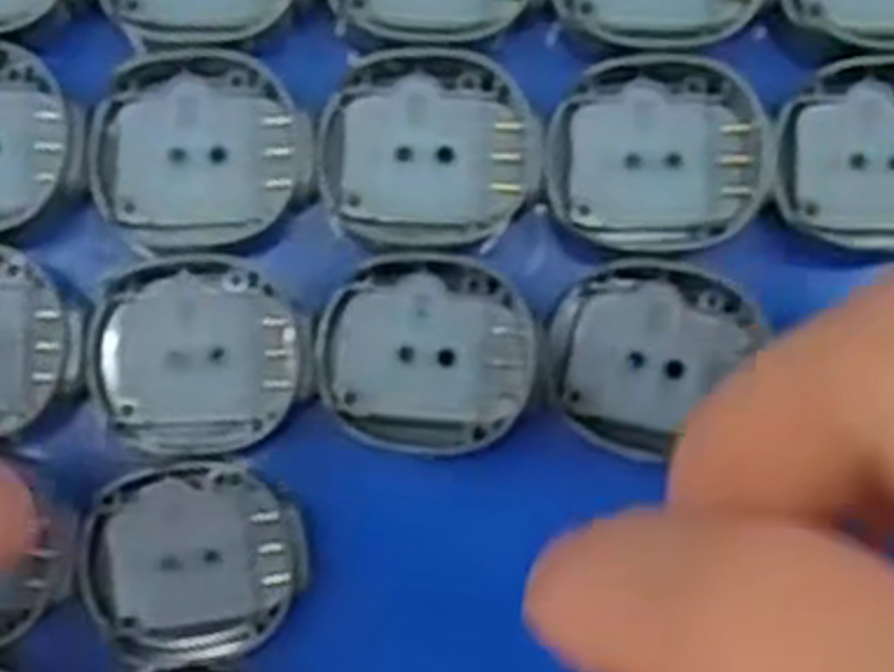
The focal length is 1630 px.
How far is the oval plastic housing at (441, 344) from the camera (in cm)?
21.1
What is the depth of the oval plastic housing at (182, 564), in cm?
21.0
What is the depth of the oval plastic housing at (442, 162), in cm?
21.2
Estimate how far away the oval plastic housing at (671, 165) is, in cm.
21.3
